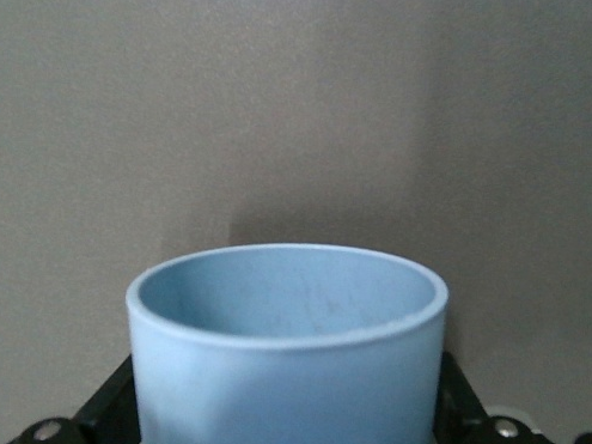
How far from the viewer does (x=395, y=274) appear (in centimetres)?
14.2

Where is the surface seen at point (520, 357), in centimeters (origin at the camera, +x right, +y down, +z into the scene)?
(7.4, 4.5, 15.1)

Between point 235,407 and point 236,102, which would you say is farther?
point 236,102

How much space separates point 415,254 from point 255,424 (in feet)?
0.266

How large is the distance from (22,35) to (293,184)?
111 mm

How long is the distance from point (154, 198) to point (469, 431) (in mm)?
119

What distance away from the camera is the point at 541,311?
0.491ft

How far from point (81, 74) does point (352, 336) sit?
134 mm

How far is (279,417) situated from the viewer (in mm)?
95

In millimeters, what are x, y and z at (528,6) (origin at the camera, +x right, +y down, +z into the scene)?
(77, -71, 147)

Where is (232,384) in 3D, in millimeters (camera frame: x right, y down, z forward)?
(-13, 33, 94)

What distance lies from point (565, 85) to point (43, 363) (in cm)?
20.2

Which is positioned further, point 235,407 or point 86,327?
point 86,327

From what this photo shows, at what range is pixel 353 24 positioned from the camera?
153 millimetres

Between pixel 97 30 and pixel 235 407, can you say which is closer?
pixel 235 407

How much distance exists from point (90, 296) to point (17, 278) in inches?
1.09

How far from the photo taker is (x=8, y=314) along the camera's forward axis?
16.8 centimetres

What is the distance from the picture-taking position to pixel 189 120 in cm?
16.0

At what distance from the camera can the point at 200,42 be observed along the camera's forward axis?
0.520ft

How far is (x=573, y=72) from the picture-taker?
5.75 inches

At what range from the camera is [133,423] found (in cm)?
13.6
